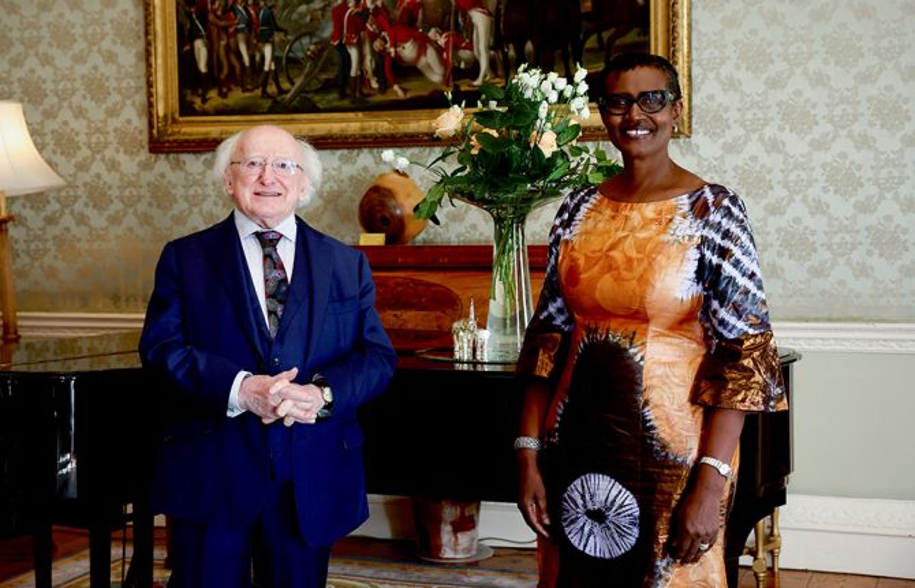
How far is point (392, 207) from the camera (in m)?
4.496
